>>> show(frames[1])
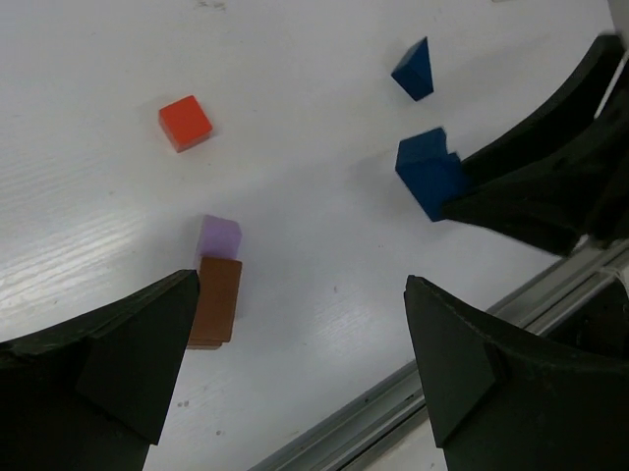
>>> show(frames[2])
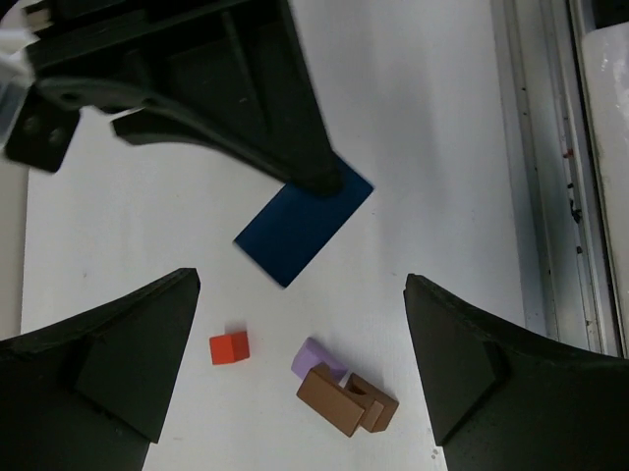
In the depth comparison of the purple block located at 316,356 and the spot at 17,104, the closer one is the spot at 17,104.
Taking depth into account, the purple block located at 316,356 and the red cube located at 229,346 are 96 mm apart.
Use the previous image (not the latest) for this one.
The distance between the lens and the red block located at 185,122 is 290 mm.
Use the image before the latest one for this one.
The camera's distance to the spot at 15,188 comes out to 272 mm.
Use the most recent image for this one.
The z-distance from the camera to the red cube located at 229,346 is 403 mm.
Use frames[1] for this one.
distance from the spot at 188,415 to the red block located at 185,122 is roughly 236 mm
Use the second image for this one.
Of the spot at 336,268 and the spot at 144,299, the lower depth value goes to the spot at 144,299.
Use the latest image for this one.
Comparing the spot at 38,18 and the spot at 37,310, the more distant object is the spot at 37,310.
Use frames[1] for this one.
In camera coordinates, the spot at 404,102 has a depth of 402 mm.
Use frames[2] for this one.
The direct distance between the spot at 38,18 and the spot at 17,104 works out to 53 mm.
